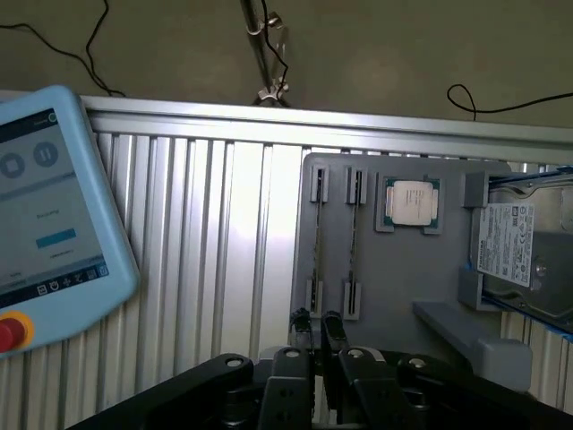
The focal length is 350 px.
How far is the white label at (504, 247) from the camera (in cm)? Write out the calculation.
Real span ≈ 6.0 cm
Edge pixels: (503, 278), (507, 203)
Apparent span = √((507 - 503)² + (278 - 203)²) = 75 px
Depth = focal length · real span / apparent span = 350 · 6.0 / 75 = 28.0 cm
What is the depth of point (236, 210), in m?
0.36
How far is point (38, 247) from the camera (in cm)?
33.1
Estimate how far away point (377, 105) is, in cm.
118.8
